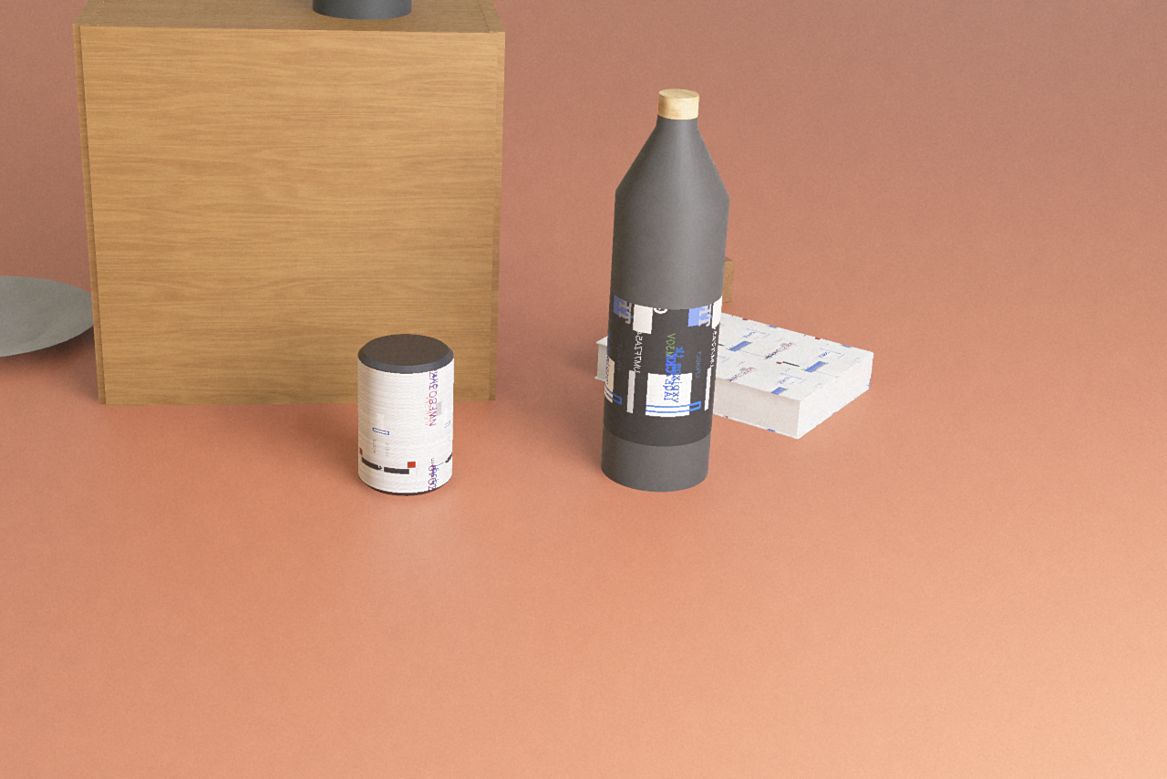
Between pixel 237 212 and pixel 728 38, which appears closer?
pixel 237 212

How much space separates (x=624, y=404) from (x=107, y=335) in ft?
1.472

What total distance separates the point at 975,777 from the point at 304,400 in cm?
70.4

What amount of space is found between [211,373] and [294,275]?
0.113m

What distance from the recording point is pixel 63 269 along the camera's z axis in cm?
181.0

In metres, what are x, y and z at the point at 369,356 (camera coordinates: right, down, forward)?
(-0.163, -0.025, 1.340)

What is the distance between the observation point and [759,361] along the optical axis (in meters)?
1.564

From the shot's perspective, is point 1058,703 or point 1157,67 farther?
point 1157,67

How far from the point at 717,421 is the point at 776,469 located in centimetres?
10.0

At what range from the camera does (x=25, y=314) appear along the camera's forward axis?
66.09 inches

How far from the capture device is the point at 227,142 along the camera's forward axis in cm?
142.4

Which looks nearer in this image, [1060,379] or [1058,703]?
[1058,703]

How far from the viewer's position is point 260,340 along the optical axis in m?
1.495

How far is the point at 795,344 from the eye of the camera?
63.27 inches

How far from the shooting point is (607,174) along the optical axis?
222.2 centimetres

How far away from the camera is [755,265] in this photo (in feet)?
6.293

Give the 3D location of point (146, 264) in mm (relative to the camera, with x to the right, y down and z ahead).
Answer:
(-363, -103, 1456)
